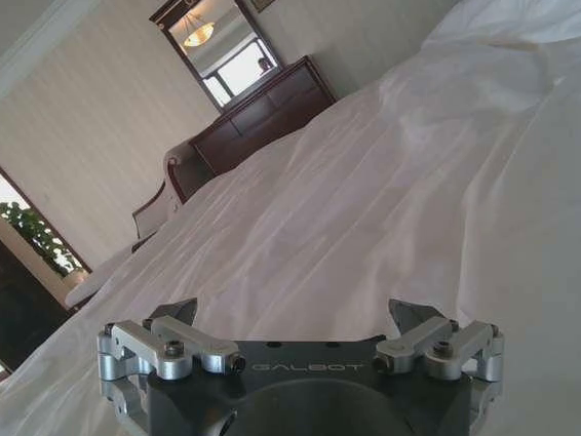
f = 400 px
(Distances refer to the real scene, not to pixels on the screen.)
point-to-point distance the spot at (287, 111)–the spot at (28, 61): 2.5 meters
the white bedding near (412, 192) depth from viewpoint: 0.4 meters
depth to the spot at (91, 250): 4.3 meters
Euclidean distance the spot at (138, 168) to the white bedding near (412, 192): 3.8 meters
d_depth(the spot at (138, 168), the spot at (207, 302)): 3.4 meters
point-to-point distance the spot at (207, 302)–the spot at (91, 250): 4.3 meters
